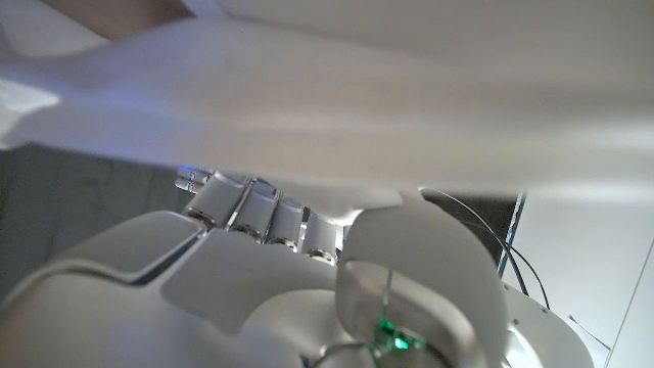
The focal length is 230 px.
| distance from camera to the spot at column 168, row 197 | 83.8 cm |
